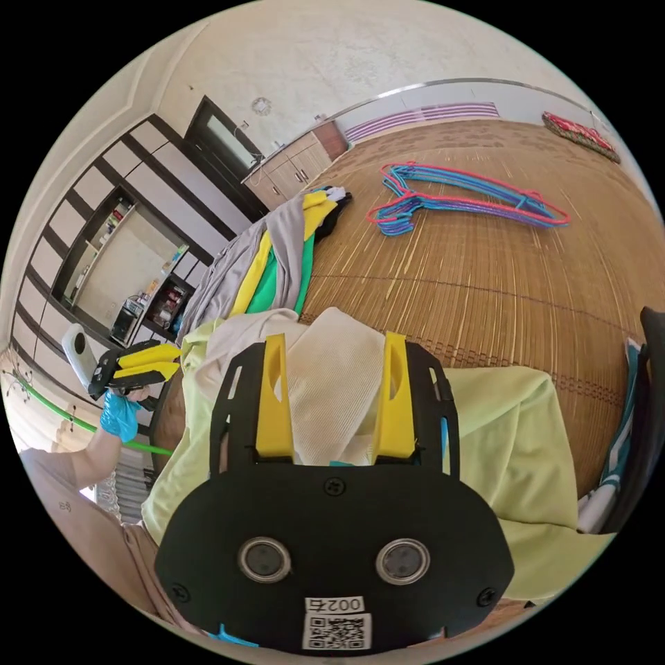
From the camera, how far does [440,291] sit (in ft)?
0.793

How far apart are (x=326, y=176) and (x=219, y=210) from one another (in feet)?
8.415

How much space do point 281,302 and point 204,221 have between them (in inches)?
127.92

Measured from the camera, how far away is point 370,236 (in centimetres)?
38.7

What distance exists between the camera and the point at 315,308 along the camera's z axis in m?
0.351

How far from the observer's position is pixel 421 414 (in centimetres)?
6.9

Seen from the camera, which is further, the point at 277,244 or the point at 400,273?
the point at 277,244

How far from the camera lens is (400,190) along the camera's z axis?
35.0 centimetres

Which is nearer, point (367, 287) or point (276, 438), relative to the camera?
point (276, 438)

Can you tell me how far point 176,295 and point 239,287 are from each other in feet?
10.356

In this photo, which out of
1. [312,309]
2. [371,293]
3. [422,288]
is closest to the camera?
[422,288]

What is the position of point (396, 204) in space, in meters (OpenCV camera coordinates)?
(0.125, -0.262, 0.326)

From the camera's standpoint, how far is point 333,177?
878 mm

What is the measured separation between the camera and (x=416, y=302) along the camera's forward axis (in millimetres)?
253

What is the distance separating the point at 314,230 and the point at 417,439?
1.651 ft

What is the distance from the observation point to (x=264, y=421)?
2.60 inches

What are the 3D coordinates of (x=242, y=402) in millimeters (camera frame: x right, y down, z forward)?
(-38, 28, 72)

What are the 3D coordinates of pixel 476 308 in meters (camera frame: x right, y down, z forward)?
(0.179, -0.034, 0.204)

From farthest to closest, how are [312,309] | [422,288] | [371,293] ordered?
1. [312,309]
2. [371,293]
3. [422,288]

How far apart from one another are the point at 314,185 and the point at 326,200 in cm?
76.4

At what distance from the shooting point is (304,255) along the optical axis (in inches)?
16.55

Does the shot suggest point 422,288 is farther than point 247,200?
No

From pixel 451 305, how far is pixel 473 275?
0.209 ft
